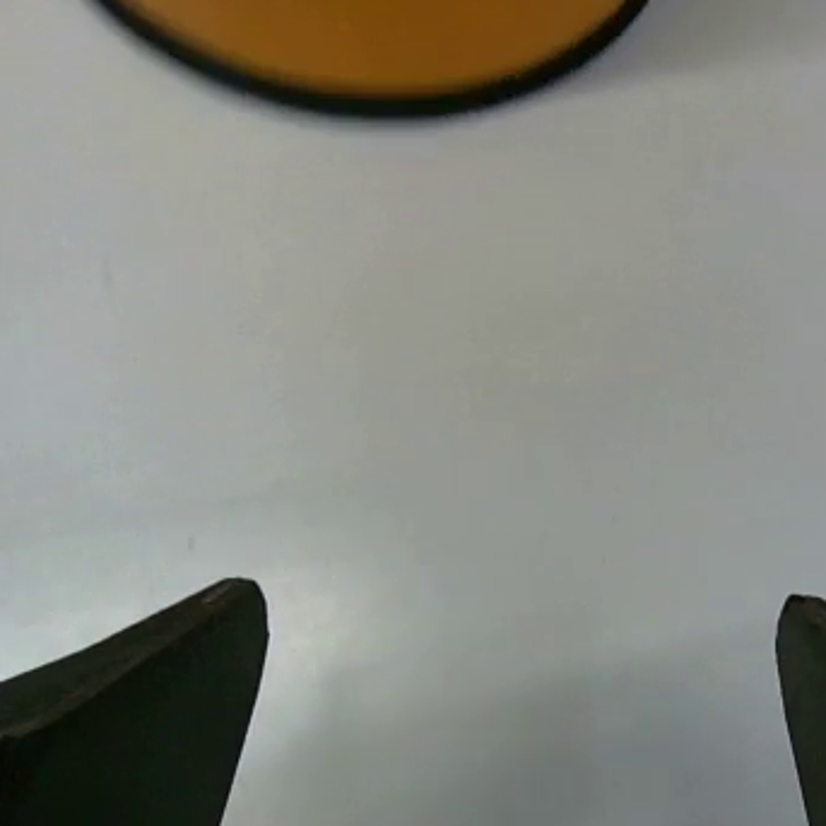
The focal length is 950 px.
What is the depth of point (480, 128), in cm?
31.4
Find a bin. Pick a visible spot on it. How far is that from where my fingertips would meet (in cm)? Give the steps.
Where the fingertips would meet: pixel (515, 613), depth ≈ 14.9 cm
Bin: pixel (362, 6), depth ≈ 29.7 cm
Forward = object depth − fingertip depth = 29.7 − 14.9 = 14.8 cm
Right of the fingertips ≈ -5.4 cm
Down from the fingertips ≈ -17.5 cm
Distance = √(forward² + right² + down²) = √(14.8² + (-5.4)² + (-17.5)²) = 23.5 cm
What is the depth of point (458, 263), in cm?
30.3
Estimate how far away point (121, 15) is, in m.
0.30
